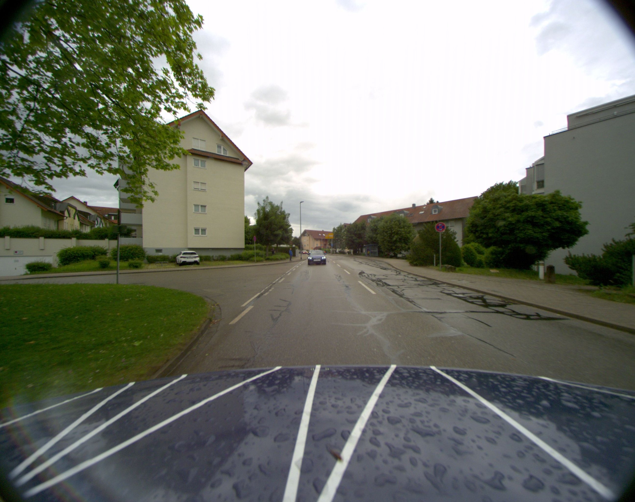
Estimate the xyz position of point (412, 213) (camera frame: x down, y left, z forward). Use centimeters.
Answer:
(-991, -2311, 5497)

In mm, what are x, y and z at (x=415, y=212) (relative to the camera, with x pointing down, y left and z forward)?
(-10137, -23818, 54822)

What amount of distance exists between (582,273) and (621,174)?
54.3 ft

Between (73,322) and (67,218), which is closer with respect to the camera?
(73,322)

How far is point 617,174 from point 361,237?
4235cm

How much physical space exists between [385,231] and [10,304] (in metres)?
35.5

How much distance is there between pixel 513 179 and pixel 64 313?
51.1 meters

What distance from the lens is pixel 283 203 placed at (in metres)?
36.5

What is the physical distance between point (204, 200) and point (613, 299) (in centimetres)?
3161

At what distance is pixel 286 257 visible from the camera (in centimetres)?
3216

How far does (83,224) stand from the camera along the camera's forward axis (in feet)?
163

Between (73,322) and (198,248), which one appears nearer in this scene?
(73,322)

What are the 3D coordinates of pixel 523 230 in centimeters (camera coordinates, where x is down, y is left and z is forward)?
(-124, -1091, 1186)

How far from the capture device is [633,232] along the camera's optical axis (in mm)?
13794

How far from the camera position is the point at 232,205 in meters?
29.3

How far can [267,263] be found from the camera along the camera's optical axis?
25.6 metres

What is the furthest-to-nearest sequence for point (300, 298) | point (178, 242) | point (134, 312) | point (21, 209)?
point (21, 209) > point (178, 242) > point (300, 298) > point (134, 312)

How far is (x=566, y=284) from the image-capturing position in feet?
31.1

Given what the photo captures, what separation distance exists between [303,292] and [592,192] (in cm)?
2369

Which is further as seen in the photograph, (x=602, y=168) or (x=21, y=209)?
(x=21, y=209)

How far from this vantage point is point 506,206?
12.7 m

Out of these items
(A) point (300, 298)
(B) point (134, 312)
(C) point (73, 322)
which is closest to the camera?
(C) point (73, 322)

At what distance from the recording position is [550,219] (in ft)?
37.0
